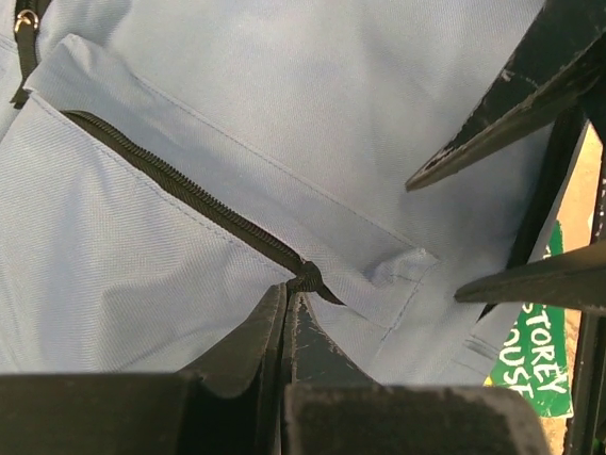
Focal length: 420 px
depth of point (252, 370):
7.8 cm
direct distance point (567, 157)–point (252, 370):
20.6 cm
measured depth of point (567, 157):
20.9 cm
